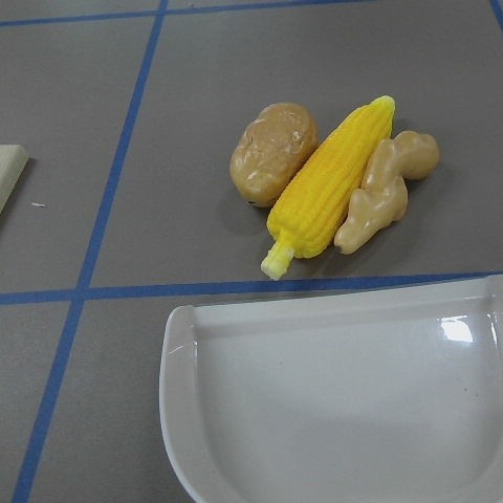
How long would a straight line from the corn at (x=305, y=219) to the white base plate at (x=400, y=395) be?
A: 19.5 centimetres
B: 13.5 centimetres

B

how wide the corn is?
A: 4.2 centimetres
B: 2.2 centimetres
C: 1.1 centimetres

A

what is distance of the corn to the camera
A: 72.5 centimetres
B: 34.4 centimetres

B

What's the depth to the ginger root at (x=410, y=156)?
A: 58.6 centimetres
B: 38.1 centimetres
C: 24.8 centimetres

B

